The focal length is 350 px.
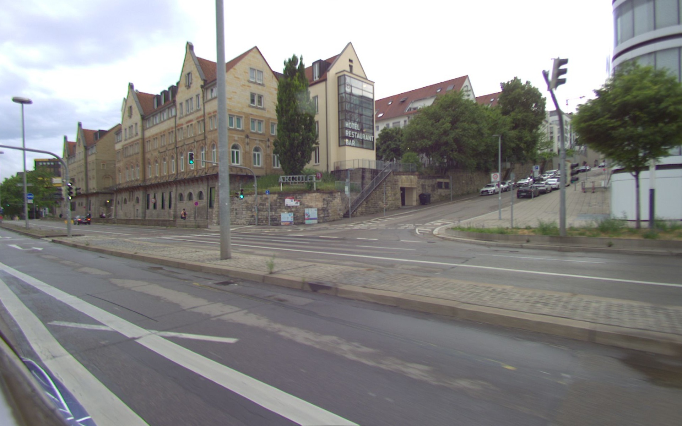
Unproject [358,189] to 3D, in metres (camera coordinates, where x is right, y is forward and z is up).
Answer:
(2.44, 38.18, 2.38)

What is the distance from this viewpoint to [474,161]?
4917 cm

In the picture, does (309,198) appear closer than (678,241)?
No

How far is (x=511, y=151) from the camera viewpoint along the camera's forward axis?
212 feet

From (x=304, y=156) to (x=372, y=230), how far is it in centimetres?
1478

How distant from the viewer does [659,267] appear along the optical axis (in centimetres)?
927

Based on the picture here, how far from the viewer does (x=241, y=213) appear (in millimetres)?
36265

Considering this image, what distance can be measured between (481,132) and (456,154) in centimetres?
441

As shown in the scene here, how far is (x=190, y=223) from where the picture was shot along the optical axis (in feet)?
116

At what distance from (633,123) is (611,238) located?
13.6 feet

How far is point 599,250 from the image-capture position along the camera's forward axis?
13098mm

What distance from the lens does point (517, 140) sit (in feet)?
235

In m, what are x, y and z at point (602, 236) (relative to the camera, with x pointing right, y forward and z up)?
(10.36, 13.76, -0.95)

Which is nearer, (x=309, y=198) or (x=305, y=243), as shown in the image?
(x=305, y=243)

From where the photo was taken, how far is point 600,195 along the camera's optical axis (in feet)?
128

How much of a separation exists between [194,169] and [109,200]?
1655 inches

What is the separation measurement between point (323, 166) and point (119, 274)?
3470 centimetres

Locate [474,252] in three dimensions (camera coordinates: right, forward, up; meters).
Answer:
(5.19, 13.31, -1.48)

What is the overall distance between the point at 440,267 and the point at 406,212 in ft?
95.5

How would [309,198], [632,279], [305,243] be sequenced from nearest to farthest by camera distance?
[632,279]
[305,243]
[309,198]

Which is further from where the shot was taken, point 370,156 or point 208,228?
point 370,156

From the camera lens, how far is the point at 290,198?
106ft

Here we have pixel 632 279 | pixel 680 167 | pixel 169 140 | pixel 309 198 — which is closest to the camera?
pixel 632 279
